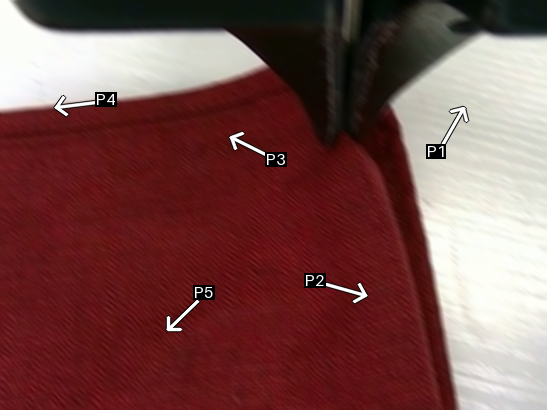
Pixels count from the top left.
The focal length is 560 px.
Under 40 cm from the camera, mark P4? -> yep
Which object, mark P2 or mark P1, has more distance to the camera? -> mark P1
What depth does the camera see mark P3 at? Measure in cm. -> 17.7
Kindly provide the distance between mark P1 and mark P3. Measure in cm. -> 7.7
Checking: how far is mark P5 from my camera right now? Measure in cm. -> 15.8
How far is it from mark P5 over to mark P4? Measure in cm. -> 8.4
